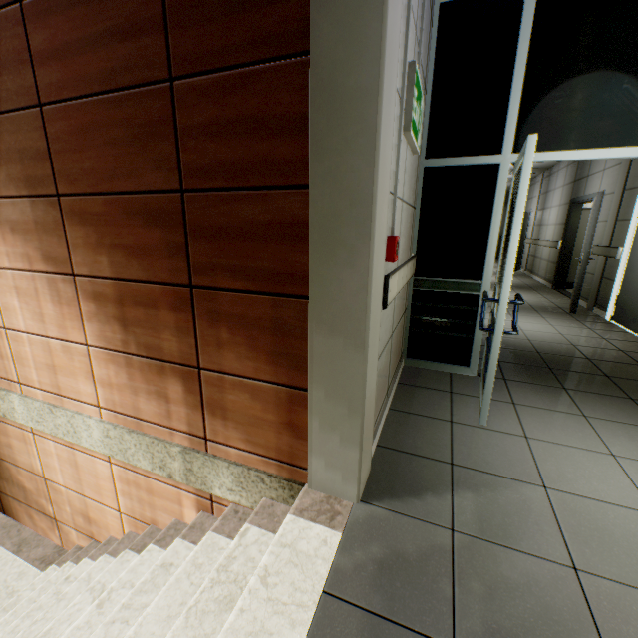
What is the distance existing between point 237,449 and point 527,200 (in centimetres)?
1433

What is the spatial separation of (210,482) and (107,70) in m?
2.46

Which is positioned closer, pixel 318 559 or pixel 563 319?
pixel 318 559

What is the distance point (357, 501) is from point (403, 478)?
1.16 feet

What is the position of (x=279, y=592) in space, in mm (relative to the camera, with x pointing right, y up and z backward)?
(-160, -1112, -1296)

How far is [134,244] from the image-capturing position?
1887 millimetres

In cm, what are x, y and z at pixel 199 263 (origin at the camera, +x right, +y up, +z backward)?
(-65, 30, -174)

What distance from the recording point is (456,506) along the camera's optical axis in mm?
1712

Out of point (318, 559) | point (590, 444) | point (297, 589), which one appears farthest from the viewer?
point (590, 444)

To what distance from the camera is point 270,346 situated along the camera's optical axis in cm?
171

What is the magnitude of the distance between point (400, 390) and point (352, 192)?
2099 millimetres

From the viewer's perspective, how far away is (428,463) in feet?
6.66

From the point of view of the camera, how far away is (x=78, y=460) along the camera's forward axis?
274 cm

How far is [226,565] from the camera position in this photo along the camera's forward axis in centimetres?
157

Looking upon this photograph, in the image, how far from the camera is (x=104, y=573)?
219 cm

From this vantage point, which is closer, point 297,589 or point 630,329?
point 297,589

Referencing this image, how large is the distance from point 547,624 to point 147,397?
235 cm

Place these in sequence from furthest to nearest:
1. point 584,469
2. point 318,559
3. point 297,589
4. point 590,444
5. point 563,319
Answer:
point 563,319
point 590,444
point 584,469
point 318,559
point 297,589

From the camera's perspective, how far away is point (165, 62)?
1.52 m

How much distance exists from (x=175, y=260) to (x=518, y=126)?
9.54ft

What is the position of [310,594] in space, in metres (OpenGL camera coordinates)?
(-0.03, -1.12, -1.29)

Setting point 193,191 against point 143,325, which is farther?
point 143,325

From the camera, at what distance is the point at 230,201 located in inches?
62.2
